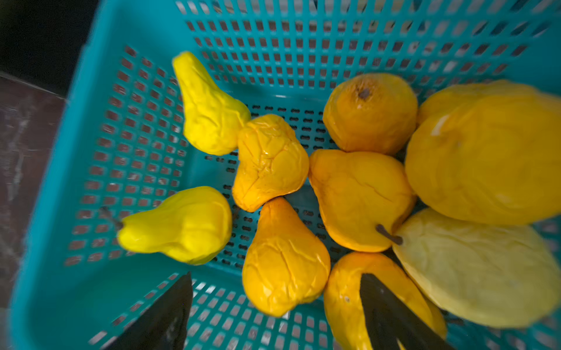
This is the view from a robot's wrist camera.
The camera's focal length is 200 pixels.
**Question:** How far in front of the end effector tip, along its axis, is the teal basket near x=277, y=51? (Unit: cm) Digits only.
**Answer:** 13.6

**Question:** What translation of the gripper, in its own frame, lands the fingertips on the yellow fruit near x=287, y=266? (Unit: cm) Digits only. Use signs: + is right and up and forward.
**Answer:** (0.7, -2.7, 3.2)

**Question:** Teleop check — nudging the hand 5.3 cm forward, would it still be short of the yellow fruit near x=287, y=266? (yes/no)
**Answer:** no

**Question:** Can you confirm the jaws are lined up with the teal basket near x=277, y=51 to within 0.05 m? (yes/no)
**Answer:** no

